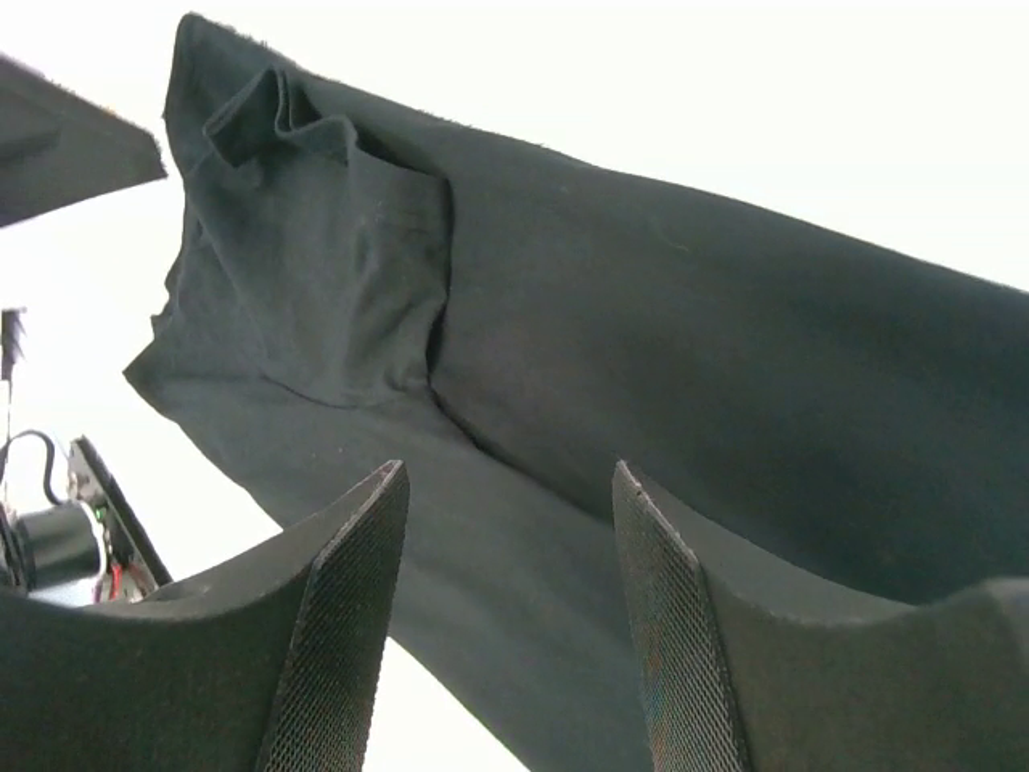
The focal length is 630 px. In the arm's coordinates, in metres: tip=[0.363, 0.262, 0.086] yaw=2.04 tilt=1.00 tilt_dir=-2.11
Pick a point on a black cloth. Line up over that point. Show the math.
Black cloth: at (494, 312)
Spot straight below the gripper: (645, 440)
Error right in the picture ≈ -0.064 m
Error up in the picture ≈ 0.042 m
Picture right, in the arm's axes = (cos(yaw), sin(yaw)) = (cos(2.04), sin(2.04)) = (-0.452, 0.892)
Picture up, in the arm's axes = (-sin(yaw), cos(yaw)) = (-0.892, -0.452)
Move = error right · picture right + error up · picture up = -0.064 · (-0.452, 0.892) + 0.042 · (-0.892, -0.452) = (-0.009, -0.076) m
New position = tip + move = (0.363, 0.262) + (-0.009, -0.076) = (0.354, 0.186) m
Length of the move = √((-0.009)² + (-0.076)²) = 0.077 m
Lined up before the move (within 0.02 m)? 0.077 ≥ 0.02, so no
